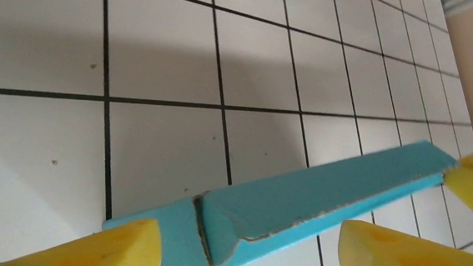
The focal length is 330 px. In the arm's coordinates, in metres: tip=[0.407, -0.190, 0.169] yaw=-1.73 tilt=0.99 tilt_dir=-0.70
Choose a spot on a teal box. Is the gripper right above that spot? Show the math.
Teal box: pixel (222, 229)
Going straight down, the gripper lands at: (208, 234)
Gap right in the picture ≈ 0.004 m
Gap up in the picture ≈ 0.002 m
Picture right, in the arm's axes = (cos(yaw), sin(yaw)) = (cos(-1.73), sin(-1.73)) = (-0.159, -0.987)
Picture up, in the arm's axes = (-sin(yaw), cos(yaw)) = (0.987, -0.159)
Move = gap right × picture right + gap up × picture up = 0.004 × (-0.159, -0.987) + 0.002 × (0.987, -0.159) = (0.001, -0.004) m
Target = tip + move = (0.407, -0.190) + (0.001, -0.004) = (0.408, -0.194) m
Length of the move = √(0.001² + (-0.004)²) = 0.004 m
Lined up (within 0.02 m)? 0.004 < 0.02, so yes
